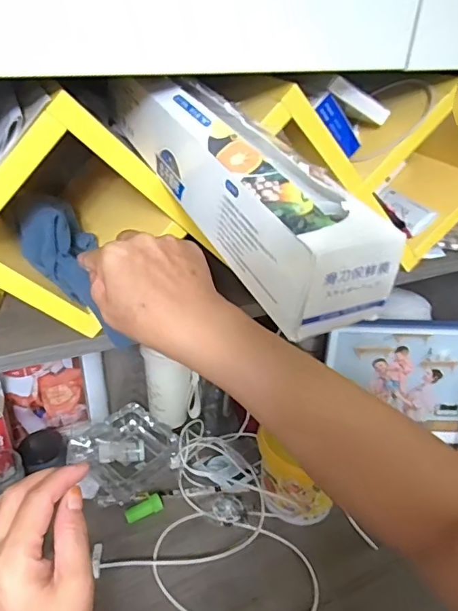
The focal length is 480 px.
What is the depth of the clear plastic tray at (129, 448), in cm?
77.7
